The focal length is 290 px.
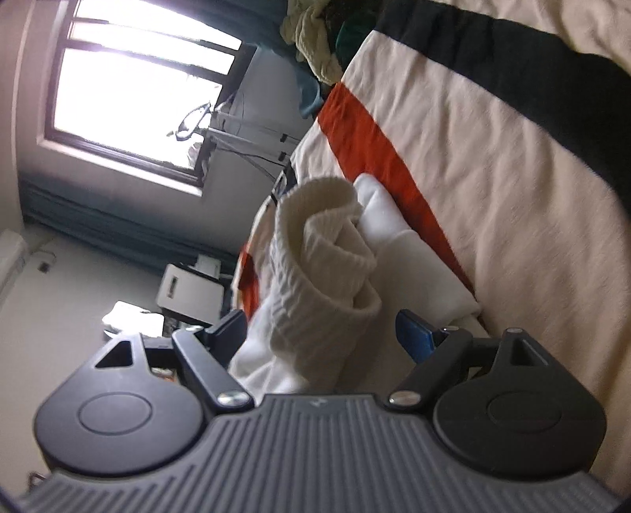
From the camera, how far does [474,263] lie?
194 millimetres

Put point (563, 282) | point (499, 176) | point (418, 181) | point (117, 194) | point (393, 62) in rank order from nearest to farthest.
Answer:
point (563, 282) < point (499, 176) < point (418, 181) < point (393, 62) < point (117, 194)

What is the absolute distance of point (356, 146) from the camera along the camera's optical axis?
0.420 meters

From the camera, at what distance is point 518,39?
0.178 meters

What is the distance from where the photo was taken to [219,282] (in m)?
1.768

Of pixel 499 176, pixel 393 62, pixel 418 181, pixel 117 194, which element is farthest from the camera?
pixel 117 194

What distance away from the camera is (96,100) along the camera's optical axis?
4.698 feet

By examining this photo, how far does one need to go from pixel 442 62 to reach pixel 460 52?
0.029m

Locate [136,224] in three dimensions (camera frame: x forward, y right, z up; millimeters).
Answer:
(1940, -1438, 199)

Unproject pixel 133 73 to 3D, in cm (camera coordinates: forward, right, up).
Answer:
(141.1, -127.1, 118.9)

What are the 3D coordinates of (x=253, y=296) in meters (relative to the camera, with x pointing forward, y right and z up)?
(0.651, -0.157, -0.105)

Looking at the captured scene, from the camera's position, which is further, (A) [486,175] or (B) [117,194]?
(B) [117,194]

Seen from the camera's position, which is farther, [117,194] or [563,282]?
[117,194]

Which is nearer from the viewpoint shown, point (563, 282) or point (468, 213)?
point (563, 282)

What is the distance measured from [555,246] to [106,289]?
2.543m

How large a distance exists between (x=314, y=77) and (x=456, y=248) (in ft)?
4.772

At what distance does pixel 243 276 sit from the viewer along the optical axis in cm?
72.4

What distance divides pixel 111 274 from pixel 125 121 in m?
1.217

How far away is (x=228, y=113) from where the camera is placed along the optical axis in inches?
63.53

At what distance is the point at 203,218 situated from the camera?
81.80 inches

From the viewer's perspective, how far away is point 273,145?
5.573 ft

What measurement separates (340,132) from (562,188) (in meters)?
0.392

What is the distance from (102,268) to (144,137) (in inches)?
44.42
